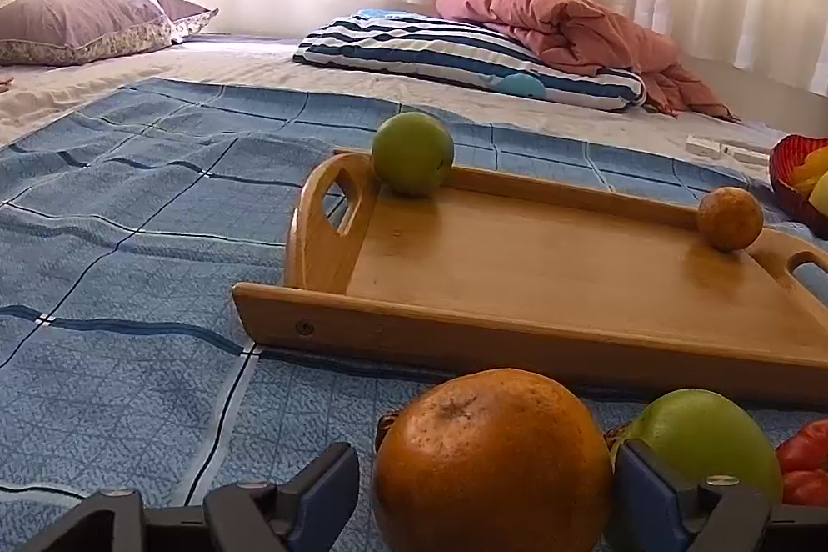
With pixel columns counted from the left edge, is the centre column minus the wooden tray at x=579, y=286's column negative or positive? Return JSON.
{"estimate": "negative"}
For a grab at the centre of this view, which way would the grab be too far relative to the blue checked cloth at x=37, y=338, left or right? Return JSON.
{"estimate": "right"}
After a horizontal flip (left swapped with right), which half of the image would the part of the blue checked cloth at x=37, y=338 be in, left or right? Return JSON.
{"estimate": "right"}
